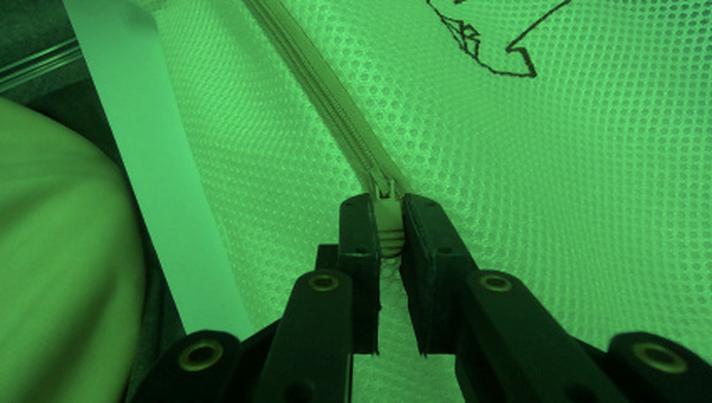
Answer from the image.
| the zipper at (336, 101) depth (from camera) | 105 millimeters. |
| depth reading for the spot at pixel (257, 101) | 131 millimeters. |
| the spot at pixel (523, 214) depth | 115 millimeters. |
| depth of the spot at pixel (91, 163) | 252 millimeters. |
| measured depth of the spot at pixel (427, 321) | 75 millimeters. |
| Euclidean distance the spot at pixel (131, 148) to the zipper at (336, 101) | 114 millimeters. |
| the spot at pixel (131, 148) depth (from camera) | 166 millimeters. |
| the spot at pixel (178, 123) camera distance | 171 millimeters. |
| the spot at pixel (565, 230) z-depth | 130 millimeters. |
